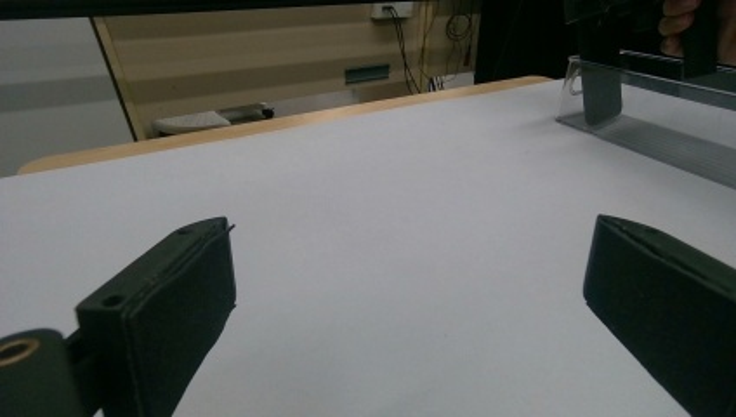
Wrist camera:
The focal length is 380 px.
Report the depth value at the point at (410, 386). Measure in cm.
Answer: Approx. 17.1 cm
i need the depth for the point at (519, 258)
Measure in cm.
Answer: Approx. 24.5 cm
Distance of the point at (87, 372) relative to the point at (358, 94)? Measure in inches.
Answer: Approx. 65.3 in
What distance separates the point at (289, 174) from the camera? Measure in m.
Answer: Approx. 0.339 m
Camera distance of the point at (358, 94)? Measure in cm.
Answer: Approx. 163.1 cm
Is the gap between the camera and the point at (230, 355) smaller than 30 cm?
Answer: Yes
